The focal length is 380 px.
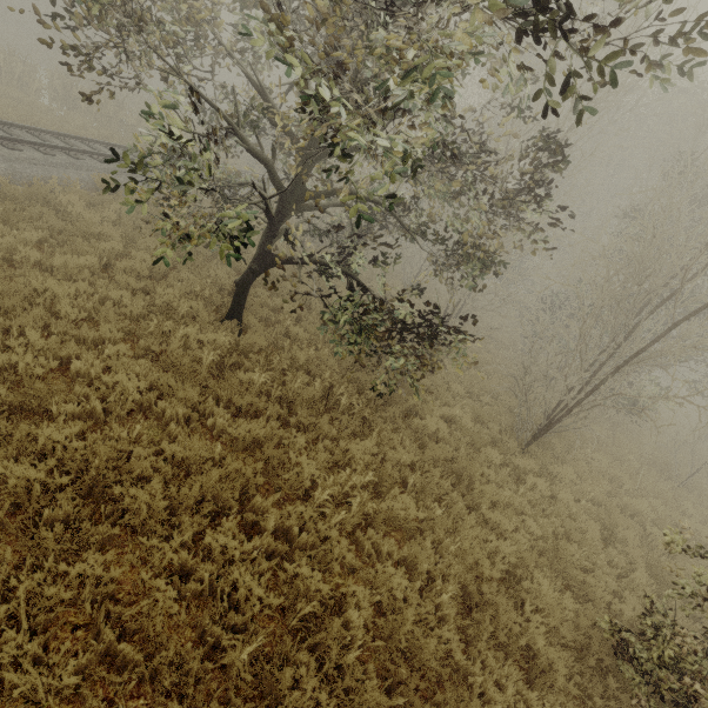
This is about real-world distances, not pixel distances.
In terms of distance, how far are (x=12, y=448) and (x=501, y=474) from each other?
848 cm

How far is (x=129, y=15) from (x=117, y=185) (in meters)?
2.99

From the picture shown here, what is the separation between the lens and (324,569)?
5068 millimetres

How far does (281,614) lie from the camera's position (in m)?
4.41

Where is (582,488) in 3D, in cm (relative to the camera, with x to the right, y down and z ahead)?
(581, 342, 975)

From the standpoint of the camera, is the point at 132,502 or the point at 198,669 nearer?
the point at 198,669

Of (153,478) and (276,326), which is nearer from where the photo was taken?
(153,478)

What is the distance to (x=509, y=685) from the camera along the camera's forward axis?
467 centimetres

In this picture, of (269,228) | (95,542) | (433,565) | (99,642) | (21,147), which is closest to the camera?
(99,642)

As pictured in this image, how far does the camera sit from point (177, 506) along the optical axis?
460 cm

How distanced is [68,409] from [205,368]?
2018 mm

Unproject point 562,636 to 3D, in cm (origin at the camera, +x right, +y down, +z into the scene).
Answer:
(307, 417, 566)

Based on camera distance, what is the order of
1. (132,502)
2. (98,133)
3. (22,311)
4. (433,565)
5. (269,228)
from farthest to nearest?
(98,133) > (269,228) > (22,311) > (433,565) > (132,502)

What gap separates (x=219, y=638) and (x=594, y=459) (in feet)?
41.4

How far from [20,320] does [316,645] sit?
616 cm

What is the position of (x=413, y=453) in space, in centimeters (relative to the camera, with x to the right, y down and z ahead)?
(114, 191, 729)

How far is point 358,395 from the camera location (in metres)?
8.07

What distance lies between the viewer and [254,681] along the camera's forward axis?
3702 millimetres

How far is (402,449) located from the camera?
24.4ft

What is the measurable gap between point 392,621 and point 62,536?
3.76 m

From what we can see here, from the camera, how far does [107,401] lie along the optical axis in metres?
5.33

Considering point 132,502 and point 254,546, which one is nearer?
point 132,502

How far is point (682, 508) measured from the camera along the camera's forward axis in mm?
11442
